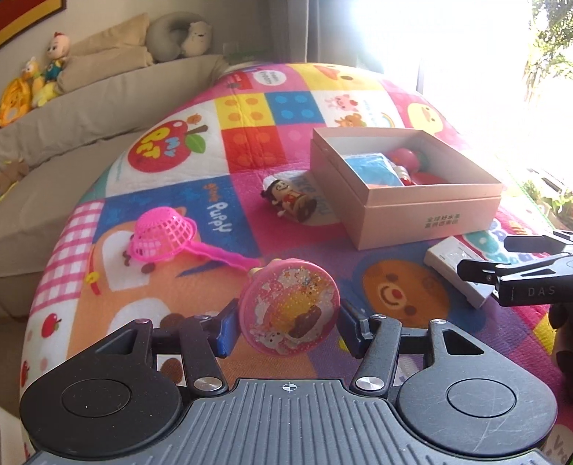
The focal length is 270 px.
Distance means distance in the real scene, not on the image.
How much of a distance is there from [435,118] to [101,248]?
74.8 centimetres

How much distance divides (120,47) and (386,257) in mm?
1335

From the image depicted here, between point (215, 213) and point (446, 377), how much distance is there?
1.000ft

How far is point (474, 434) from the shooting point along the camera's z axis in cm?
3.5

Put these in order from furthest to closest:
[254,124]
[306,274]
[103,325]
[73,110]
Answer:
[73,110] > [254,124] > [103,325] > [306,274]

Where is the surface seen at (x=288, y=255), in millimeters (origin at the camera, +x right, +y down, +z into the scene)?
(2, 22, 264)

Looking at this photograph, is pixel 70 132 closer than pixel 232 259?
No

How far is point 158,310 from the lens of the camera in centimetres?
21.0

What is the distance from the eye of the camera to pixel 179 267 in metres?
0.252

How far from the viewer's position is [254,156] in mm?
432

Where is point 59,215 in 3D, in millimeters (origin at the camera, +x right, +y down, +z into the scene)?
(-586, -48, 529)

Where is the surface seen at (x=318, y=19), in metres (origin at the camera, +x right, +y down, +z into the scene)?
(0.106, -0.712, 0.704)

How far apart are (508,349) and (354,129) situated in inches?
13.83

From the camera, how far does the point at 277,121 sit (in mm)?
471

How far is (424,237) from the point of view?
0.270 meters

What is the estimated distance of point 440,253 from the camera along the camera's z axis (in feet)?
0.763

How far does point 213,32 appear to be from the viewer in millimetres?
1041

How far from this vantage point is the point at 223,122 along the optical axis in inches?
17.48

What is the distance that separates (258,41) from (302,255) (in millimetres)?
1306

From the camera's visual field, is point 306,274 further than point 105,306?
No

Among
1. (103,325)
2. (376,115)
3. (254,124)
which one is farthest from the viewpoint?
(376,115)

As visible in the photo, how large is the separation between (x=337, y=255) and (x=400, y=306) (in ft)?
0.265

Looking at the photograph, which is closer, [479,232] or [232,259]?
[232,259]
